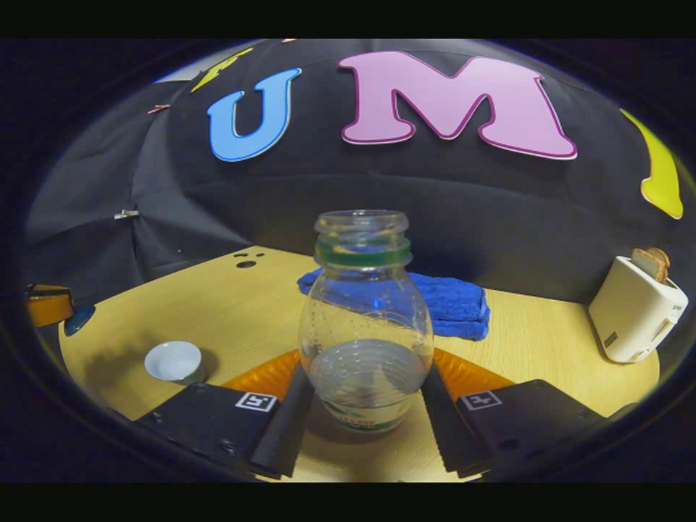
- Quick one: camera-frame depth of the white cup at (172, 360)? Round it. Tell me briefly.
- Roughly 8 inches.
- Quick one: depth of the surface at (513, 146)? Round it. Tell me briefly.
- Roughly 11 inches.
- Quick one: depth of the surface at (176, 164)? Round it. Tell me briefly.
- Roughly 22 inches.
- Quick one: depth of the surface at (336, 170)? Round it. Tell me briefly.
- Roughly 18 inches.
